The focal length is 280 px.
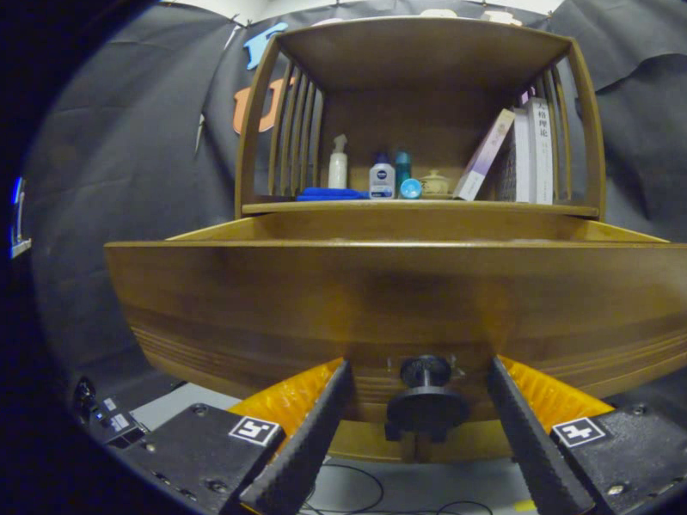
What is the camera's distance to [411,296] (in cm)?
12.6

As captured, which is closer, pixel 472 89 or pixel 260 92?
pixel 260 92

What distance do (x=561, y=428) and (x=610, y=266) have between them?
4.11 inches

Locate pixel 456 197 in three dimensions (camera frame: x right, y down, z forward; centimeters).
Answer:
(22.1, -14.1, 51.1)

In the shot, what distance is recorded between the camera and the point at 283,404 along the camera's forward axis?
0.330 ft

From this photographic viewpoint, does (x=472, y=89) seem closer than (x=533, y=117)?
No

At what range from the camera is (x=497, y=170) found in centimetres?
58.0

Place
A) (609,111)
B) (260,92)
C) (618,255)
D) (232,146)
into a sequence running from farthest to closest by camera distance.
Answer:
1. (232,146)
2. (609,111)
3. (260,92)
4. (618,255)

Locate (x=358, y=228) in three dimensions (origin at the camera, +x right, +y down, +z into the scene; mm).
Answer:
(19, -44, 366)

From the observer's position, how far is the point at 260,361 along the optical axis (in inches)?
6.49

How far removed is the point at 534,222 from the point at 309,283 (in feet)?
1.046

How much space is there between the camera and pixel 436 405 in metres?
0.103

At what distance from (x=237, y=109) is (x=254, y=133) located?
91.1 cm

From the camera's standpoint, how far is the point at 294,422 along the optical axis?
8.8 cm

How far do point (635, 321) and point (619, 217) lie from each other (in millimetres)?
934

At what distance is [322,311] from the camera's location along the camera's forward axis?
0.460 feet

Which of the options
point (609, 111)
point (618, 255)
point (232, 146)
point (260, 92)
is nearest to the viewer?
point (618, 255)

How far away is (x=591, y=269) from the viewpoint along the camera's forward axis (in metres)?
0.098

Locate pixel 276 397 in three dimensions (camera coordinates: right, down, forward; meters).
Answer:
(-0.035, 0.069, 0.106)

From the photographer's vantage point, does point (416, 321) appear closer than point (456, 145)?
Yes

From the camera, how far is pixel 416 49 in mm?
405

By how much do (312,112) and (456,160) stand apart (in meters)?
0.397

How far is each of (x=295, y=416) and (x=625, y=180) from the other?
3.672ft
